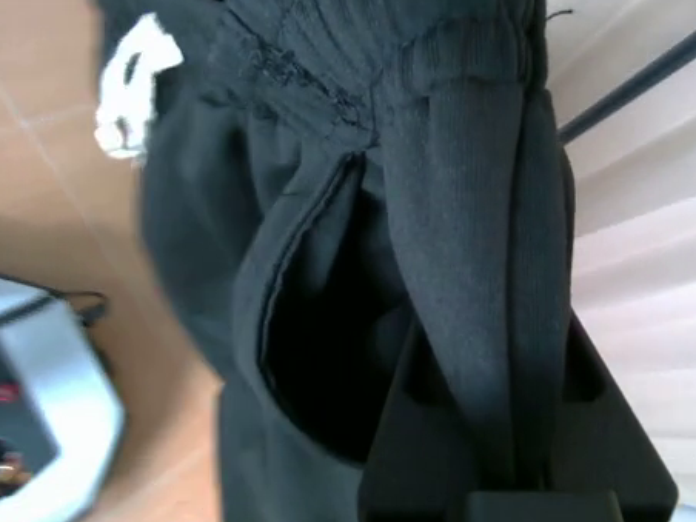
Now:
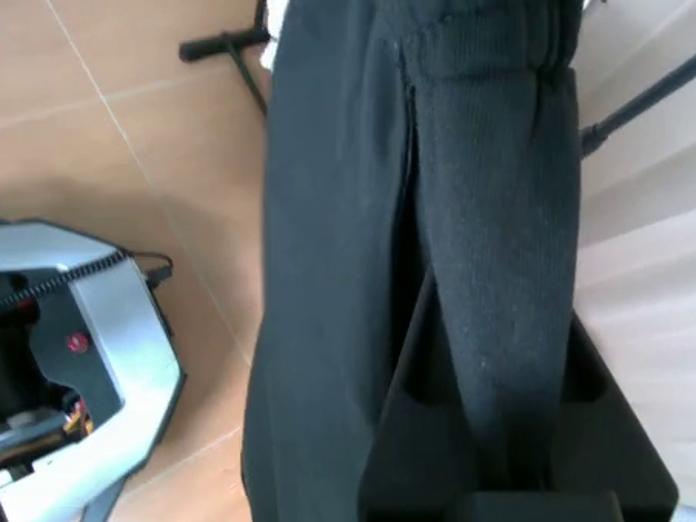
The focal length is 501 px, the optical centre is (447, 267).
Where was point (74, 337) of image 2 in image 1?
[0, 388]
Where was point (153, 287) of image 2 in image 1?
[89, 326]
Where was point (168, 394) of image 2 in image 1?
[109, 436]
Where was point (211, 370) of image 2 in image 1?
[159, 401]
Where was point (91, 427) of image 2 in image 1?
[26, 476]
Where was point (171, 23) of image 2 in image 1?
[96, 42]
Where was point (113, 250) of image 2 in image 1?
[40, 292]
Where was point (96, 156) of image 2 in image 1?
[20, 186]
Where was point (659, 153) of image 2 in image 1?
[596, 164]
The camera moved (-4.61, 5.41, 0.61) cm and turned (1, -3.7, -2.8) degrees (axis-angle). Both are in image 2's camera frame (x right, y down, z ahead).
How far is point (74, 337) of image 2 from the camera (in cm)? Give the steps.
Match in image 1: (0, 388)
Lens distortion: too large to triangulate
Depth ~ 79.2 cm
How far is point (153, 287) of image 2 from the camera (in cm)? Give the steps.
Match in image 1: (89, 326)
Lens distortion: small
Corrected for the turn = (89, 326) rotated by (-1, 3.7, 2.8) degrees = (133, 316)
Parallax in y = 316 - 287 = 29 px
Pixels from centre = 316 - 267 = 49 px
Depth = (focal length * move down - pixels from centre * move ahead) / parallax = (501 * 5.41 - 49 * 0.61) / 29 = (2710.41 - 29.89) / 29 = 2680.52 / 29 = 92.4 cm
